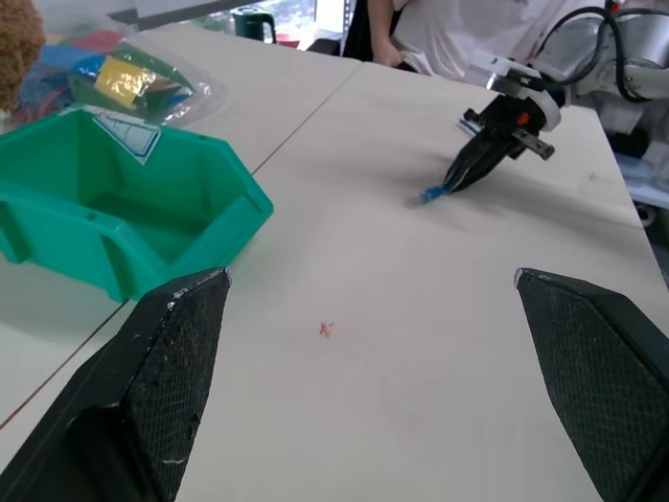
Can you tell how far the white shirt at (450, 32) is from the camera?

95.7 cm

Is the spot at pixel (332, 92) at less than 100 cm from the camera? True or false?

True

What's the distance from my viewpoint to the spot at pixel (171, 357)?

6.8 cm

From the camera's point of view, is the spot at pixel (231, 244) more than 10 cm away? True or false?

True

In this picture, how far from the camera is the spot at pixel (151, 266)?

23.3 cm

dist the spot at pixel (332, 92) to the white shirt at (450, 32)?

51.2 cm

